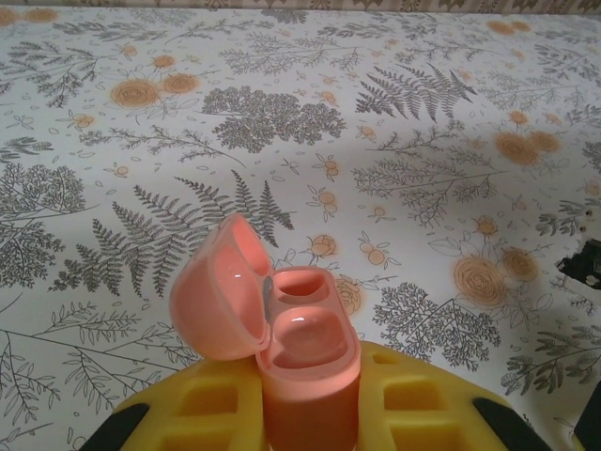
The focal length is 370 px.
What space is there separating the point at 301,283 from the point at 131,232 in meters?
0.187

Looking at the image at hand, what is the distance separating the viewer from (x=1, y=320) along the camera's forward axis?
20.3 centimetres

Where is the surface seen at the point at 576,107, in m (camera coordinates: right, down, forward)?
(0.320, -0.139, 0.425)

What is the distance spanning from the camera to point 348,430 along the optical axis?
7.0 centimetres

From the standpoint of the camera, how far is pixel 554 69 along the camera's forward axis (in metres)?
0.471

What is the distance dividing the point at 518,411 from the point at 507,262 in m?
0.107

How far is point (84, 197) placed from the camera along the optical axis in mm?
257

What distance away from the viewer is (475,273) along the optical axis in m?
0.269

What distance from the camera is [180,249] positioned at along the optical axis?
0.245m

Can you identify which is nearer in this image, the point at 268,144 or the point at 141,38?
the point at 268,144

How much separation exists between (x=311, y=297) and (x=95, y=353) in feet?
0.554

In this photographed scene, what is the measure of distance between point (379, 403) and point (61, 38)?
0.444 metres

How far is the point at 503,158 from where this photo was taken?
35.1 cm

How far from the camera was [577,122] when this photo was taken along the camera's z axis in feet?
1.334

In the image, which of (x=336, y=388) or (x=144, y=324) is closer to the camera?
(x=336, y=388)

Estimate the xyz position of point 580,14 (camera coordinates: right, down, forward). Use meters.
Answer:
(0.472, -0.360, 0.619)

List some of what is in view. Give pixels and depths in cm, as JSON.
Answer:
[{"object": "charging case", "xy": [308, 362], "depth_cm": 7.2}, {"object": "tabletop", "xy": [423, 141], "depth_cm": 34.7}, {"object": "lid", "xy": [221, 291], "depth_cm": 6.5}]

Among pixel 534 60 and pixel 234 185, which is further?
pixel 534 60
